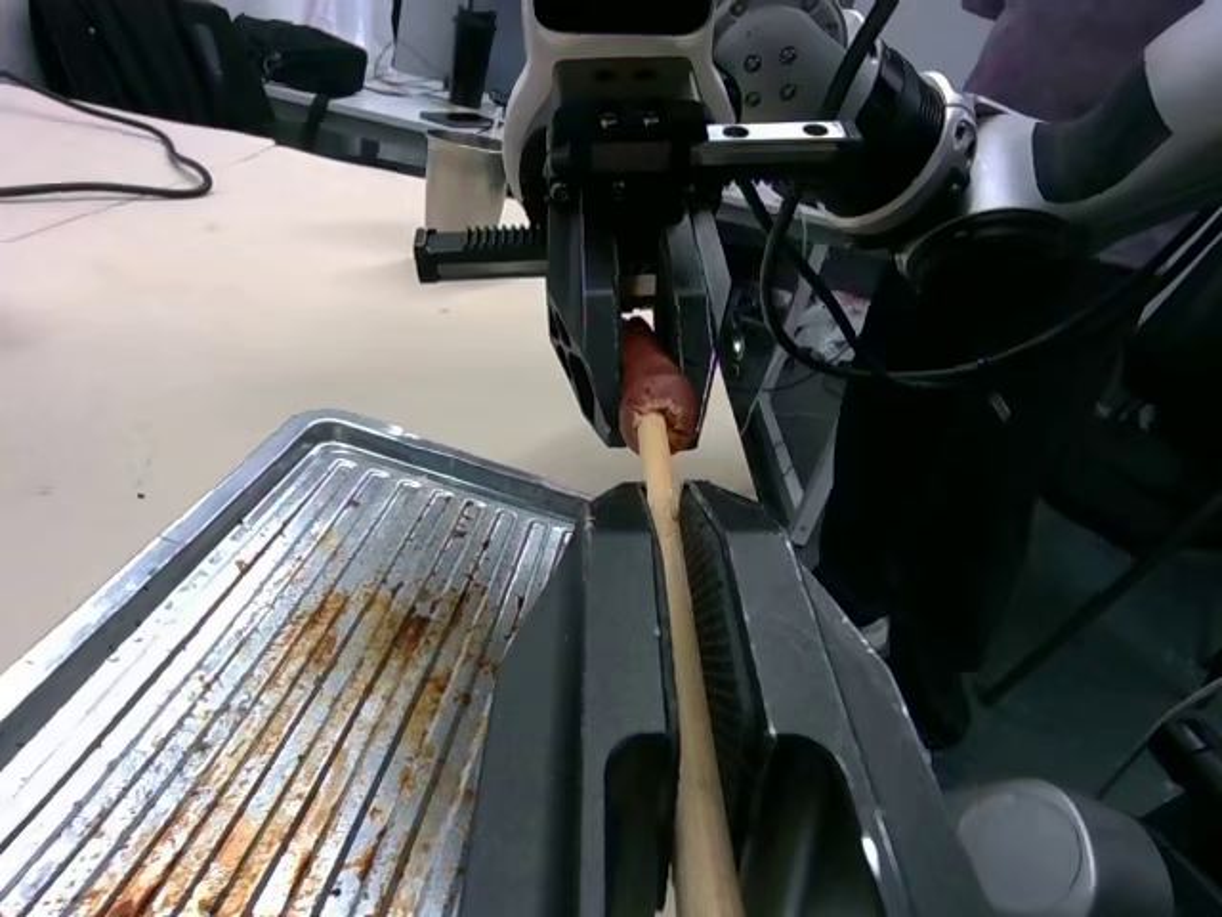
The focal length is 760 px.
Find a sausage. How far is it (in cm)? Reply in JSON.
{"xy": [655, 386], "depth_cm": 14.4}
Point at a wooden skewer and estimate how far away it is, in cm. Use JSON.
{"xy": [707, 877], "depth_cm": 6.2}
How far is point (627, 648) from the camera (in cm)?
6.5
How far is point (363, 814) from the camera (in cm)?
16.9
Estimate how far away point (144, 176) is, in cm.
56.5
